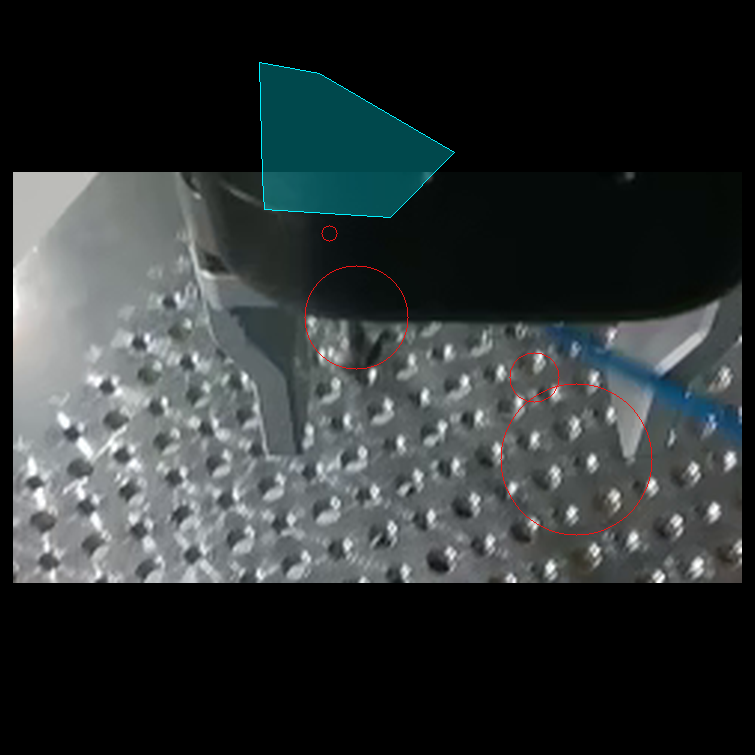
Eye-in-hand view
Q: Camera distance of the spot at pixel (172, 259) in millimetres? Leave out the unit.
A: 346
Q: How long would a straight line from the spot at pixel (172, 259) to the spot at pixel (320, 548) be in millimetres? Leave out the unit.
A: 131
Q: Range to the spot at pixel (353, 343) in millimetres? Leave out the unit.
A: 320
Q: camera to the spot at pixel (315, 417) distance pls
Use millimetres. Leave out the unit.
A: 308
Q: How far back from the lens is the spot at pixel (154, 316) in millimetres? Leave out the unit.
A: 332
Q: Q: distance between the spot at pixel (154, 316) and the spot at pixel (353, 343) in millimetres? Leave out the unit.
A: 75
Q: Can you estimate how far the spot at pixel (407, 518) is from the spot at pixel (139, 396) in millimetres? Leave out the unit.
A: 103
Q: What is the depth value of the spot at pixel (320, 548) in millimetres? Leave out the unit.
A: 284
